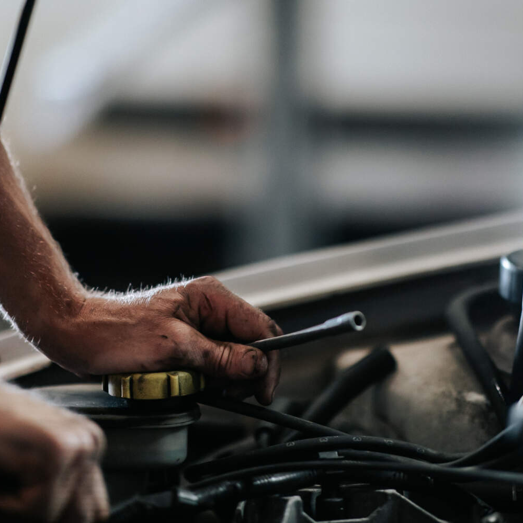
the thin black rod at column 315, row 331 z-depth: 24 inches
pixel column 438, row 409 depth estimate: 28 inches
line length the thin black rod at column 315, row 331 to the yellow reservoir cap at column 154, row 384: 4 inches
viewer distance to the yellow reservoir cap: 24 inches
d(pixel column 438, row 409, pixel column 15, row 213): 12 inches
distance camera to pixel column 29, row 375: 30 inches
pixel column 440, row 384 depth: 29 inches
